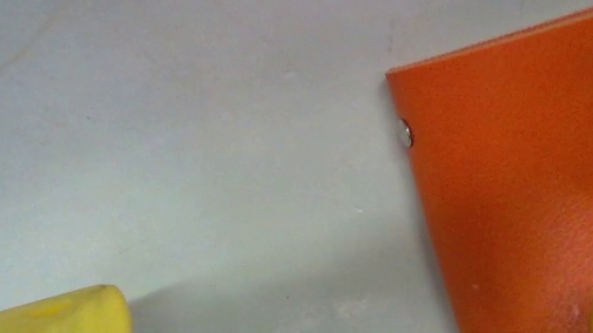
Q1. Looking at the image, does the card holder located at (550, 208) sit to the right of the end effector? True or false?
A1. true

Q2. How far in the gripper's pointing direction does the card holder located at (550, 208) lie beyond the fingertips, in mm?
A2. 18 mm

